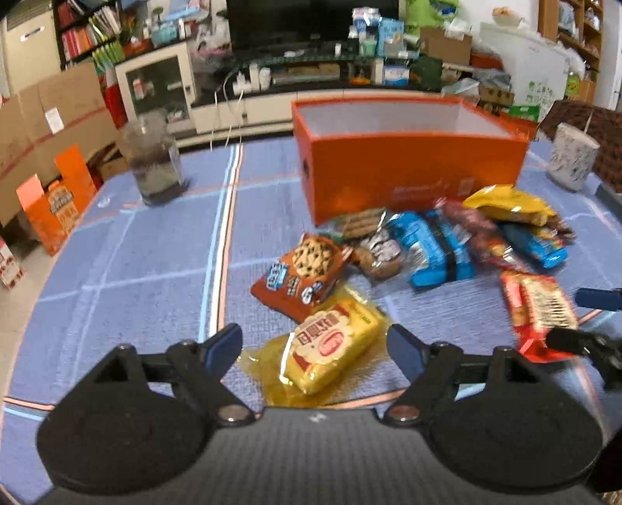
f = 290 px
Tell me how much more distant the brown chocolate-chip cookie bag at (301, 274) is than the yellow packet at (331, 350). Something like 2.5 inches.
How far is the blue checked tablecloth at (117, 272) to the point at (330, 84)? approx 56.6 inches
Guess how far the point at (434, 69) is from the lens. Approximately 47.7 inches.
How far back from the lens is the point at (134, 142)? Looks like 12.2 inches.
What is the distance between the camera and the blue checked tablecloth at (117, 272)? Estimated at 11.0 inches.
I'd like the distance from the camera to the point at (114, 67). 41.7 inches, roughly.
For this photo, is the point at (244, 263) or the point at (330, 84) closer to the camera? Should be the point at (244, 263).
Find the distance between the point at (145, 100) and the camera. Approximately 50.9 inches.
